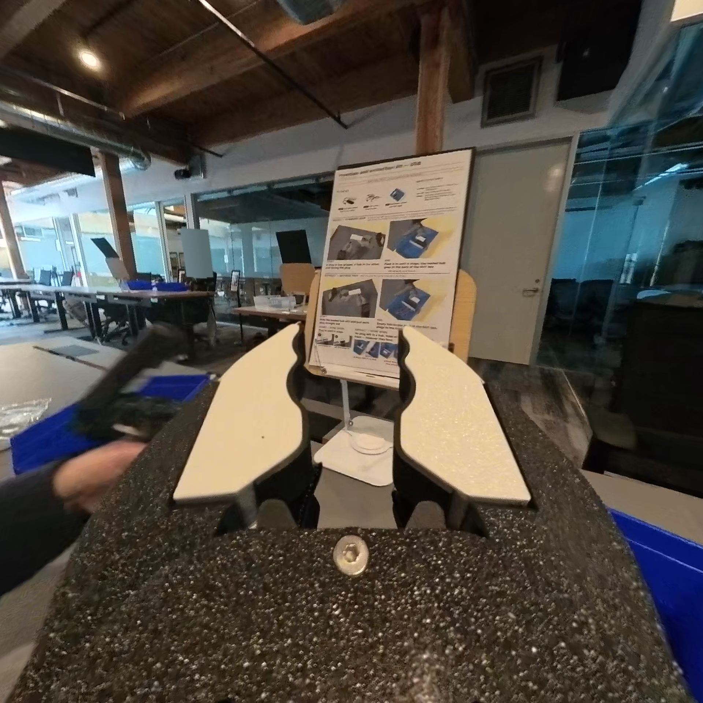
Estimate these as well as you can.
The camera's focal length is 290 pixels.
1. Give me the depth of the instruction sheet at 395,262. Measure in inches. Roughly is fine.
It's roughly 23 inches from the lens.
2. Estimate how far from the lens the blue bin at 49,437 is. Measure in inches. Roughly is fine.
21 inches from the camera.
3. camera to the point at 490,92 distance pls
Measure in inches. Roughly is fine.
The camera is 121 inches from the point at 490,92.
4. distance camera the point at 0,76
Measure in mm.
It's 3287 millimetres away.
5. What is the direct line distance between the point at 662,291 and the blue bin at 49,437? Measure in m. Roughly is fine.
Around 4.46 metres, point to point.
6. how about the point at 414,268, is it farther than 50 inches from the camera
No
